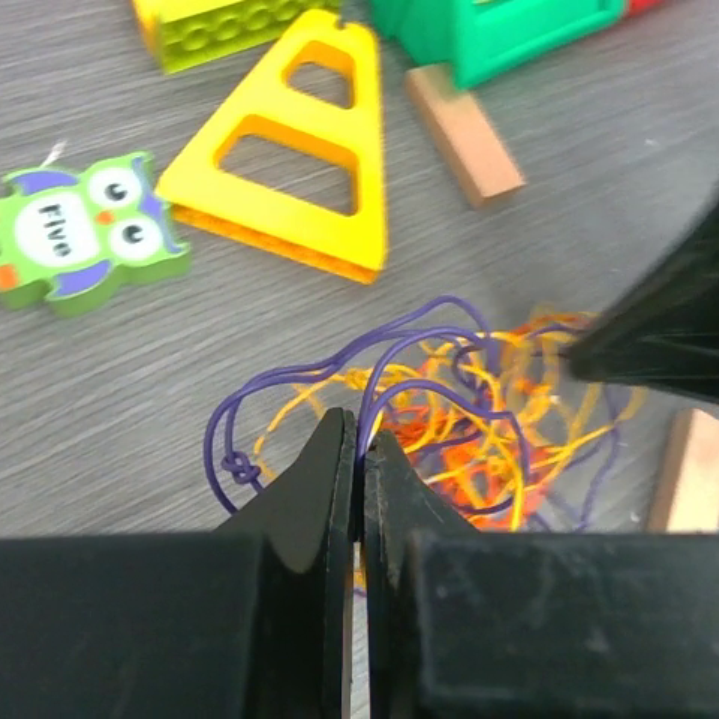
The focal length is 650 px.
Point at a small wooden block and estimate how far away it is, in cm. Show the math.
Position in the image: (469, 143)
Endpoints: (423, 66), (500, 196)
Span in pixels = √((500 − 423)² + (196 − 66)²) = 151 px
True span ≈ 7.6 cm
Distance from the camera = focal length × true span / span in pixels = 650 × 7.6 / 151 = 32.7 cm
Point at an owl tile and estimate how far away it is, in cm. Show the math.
Position in the image: (77, 235)
Endpoints: (49, 166), (103, 301)
Span in pixels = √((103 − 49)² + (301 − 166)²) = 145 px
True span ≈ 5.5 cm
Distance from the camera = focal length × true span / span in pixels = 650 × 5.5 / 145 = 24.7 cm
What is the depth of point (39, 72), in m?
0.273
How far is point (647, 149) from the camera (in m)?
0.361
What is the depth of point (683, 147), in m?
0.369
